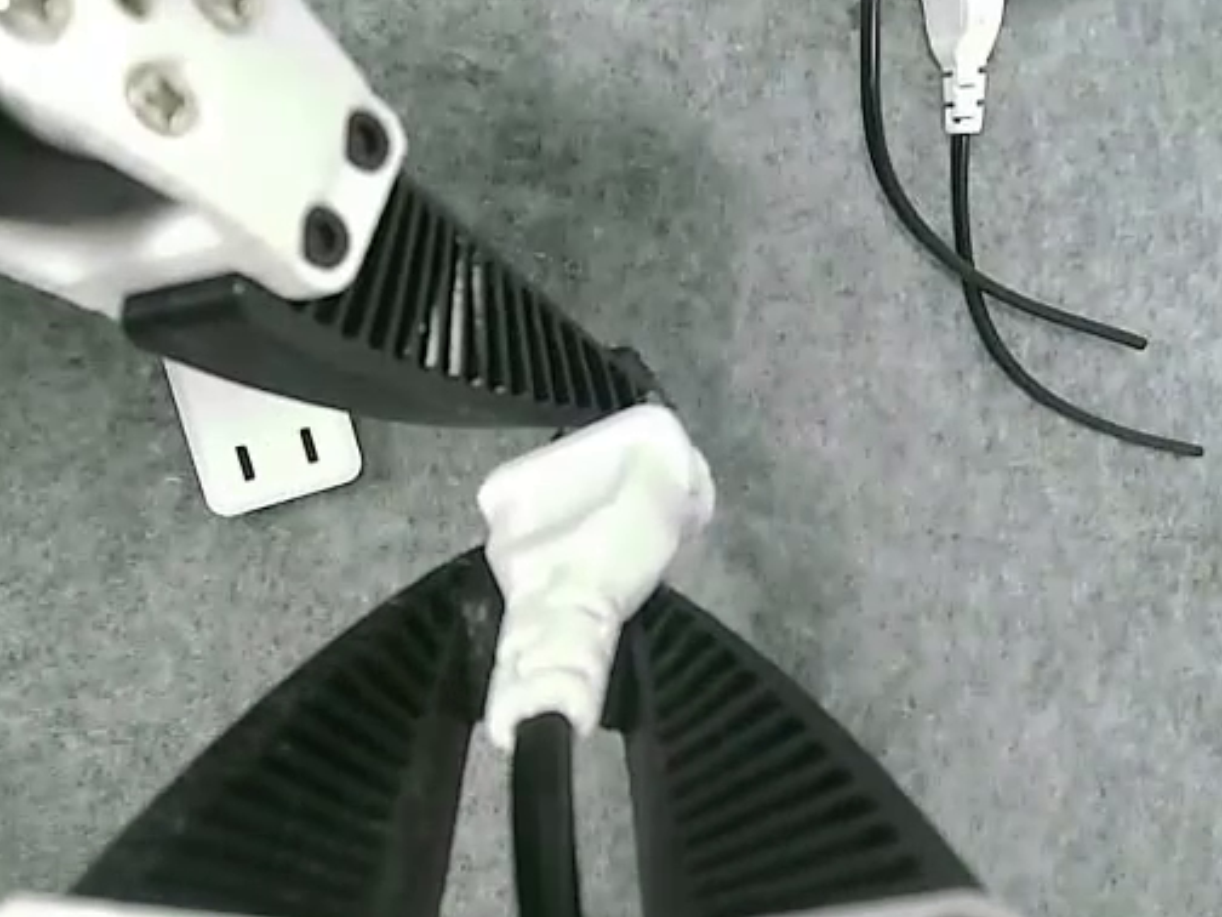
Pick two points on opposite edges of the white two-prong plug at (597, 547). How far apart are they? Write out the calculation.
Physical size ≈ 3.3 cm
Endpoints: (592, 425), (604, 699)
Size in the image = √((604 − 592)² + (699 − 425)²) = 274 px
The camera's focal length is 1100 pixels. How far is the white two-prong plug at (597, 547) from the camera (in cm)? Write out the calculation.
Distance from the camera = focal length × physical size ÷ size in the image = 1100 × 3.3 ÷ 274 = 13.2 cm
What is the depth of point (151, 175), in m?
0.090
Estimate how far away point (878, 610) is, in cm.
28.4
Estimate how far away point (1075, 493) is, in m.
0.302
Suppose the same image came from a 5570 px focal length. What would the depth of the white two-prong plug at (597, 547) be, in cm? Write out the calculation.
Distance from the camera = focal length × physical size ÷ size in the image = 5570 × 3.3 ÷ 274 = 67.1 cm
